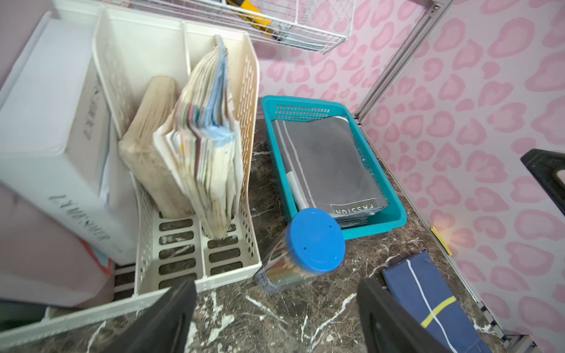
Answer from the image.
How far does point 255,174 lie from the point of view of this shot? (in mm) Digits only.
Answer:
492
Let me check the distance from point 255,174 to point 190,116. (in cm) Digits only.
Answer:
32.0
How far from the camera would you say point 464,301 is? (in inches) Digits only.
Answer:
18.3
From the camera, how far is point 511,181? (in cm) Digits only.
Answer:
47.3
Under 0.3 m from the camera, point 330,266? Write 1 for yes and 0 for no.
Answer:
1
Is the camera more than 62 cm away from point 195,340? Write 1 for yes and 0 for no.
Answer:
0
